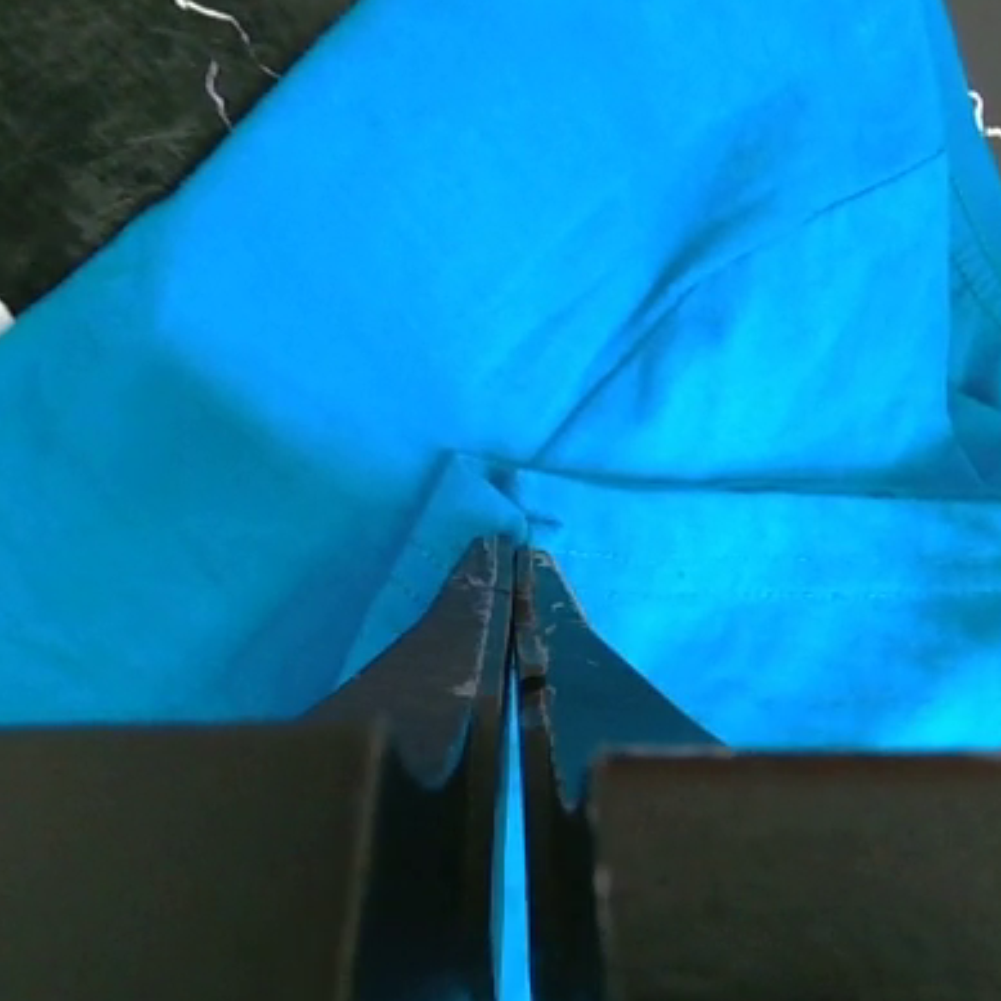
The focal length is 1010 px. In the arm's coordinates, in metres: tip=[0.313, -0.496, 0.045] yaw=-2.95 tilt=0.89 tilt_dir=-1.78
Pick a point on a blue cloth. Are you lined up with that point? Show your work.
Blue cloth: pixel (618, 253)
Spot straight below the gripper: (482, 552)
Error right in the image ≈ 0.024 m
Error up in the image ≈ 0.048 m
Image right, in the arm's axes = (cos(yaw), sin(yaw)) = (cos(-2.95), sin(-2.95)) = (-0.982, -0.190)
Image up, in the arm's axes = (-sin(yaw), cos(yaw)) = (0.190, -0.982)
Move = error right · image right + error up · image up = 0.024 · (-0.982, -0.190) + 0.048 · (0.190, -0.982) = (-0.014, -0.052) m
Target = tip + move = (0.313, -0.496) + (-0.014, -0.052) = (0.299, -0.548) m
Distance to move = √((-0.014)² + (-0.052)²) = 0.054 m
Lined up (within 0.02 m)? 0.054 ≥ 0.02, so no
